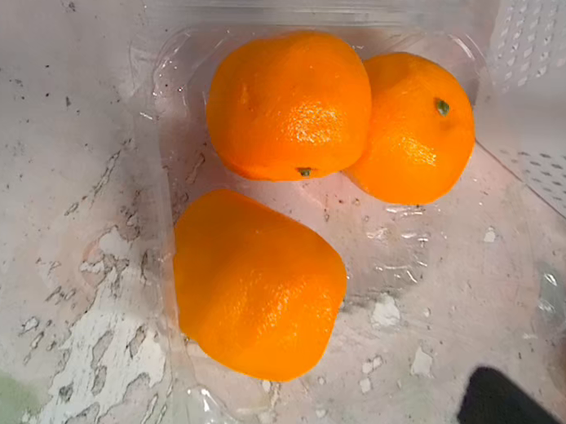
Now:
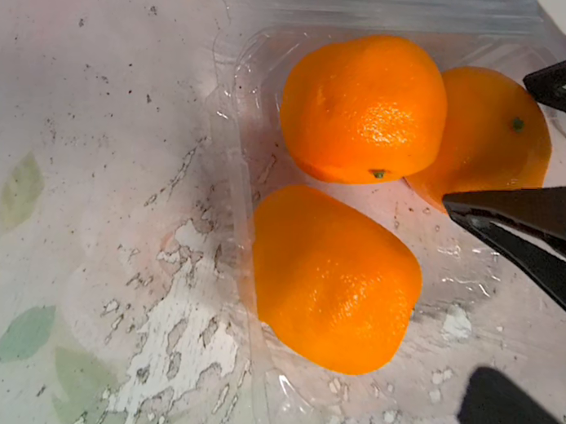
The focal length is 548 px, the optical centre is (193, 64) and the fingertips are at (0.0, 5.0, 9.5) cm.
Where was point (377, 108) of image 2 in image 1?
[301, 107]
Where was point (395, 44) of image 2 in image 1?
[320, 41]
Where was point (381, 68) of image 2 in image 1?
[305, 65]
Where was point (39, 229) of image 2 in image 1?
out of view
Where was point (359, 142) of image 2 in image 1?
[284, 141]
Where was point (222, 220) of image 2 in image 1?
[148, 226]
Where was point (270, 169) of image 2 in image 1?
[198, 169]
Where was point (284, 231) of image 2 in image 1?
[205, 243]
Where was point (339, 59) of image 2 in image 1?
[264, 57]
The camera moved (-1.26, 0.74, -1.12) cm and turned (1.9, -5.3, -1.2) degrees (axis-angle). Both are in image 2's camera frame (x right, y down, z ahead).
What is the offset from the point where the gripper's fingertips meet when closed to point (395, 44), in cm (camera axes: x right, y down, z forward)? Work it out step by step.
Same point in image 1: (320, 41)
Lens distortion: small
With the camera's turn undone = (320, 41) rotated by (-1.9, 5.3, 1.2) degrees = (375, 62)
Disparity in x = 375 − 395 = -20 px
Pixels from centre = 375 − 193 = 182 px
Depth = (focal length × move right − pixels from centre × move ahead) / disparity = (548 × (-1.26) − 182 × (-1.12)) / (-20) = (-690.48 − (-203.84)) / (-20) = -486.64 / (-20) = 24.3 cm
Right of the camera = (x − centre x) × depth / focal length = (395 − 193) × 24.3 / 548 = 9.0 cm
Down from the camera = (y − centre y) × depth / focal length = (44 − 64) × 24.3 / 548 = -0.9 cm
Offset = (right, down, depth) − fingertips = (9.0, -0.9, 24.3) − (0.0, 5.0, 9.5) = (9.0, -5.9, 14.8) cm
Between the fingers? no
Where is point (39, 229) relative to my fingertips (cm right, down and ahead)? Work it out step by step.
Same point in image 1: out of view, so can't triangulate
Depth by eye ≈ 23.7 cm
Right of the camera ≈ -6.6 cm
Down from the camera ≈ 6.6 cm
Offset = (right, down, depth) − fingertips = (-6.6, 6.6, 23.7) − (0.0, 5.0, 9.5) = (-6.6, 1.6, 14.2) cm
Between the fingers? no
